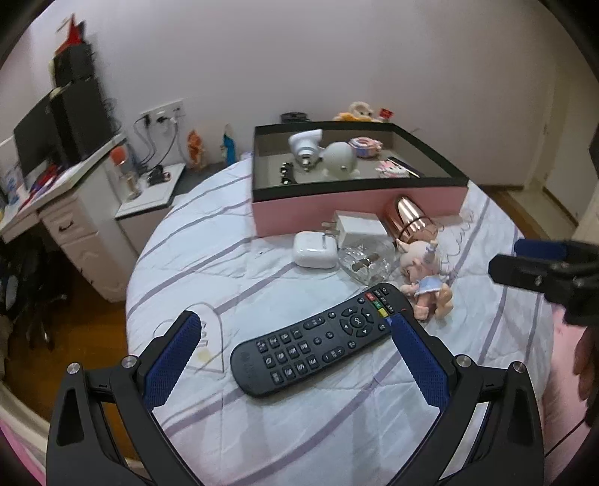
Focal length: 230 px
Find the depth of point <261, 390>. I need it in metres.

0.126

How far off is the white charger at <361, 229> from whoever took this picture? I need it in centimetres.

21.9

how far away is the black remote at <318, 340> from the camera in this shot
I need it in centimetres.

15.2

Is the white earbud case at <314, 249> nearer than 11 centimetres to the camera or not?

No

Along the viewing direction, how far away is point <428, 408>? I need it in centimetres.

11.4

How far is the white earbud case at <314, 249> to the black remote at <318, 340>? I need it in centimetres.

8.7

